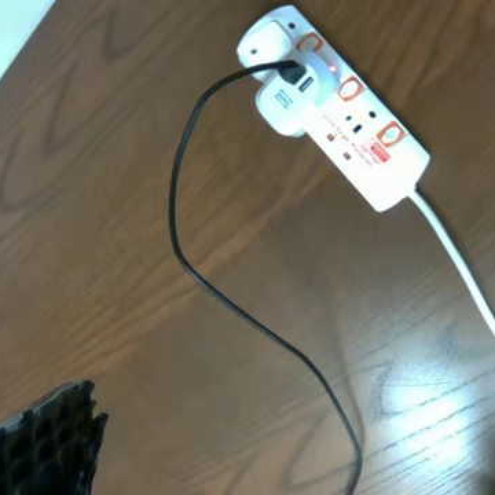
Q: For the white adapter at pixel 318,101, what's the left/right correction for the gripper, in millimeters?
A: Right 13 mm
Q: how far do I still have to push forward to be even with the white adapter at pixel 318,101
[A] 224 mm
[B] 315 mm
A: [B] 315 mm
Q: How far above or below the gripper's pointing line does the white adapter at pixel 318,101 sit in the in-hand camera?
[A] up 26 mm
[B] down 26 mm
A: [A] up 26 mm
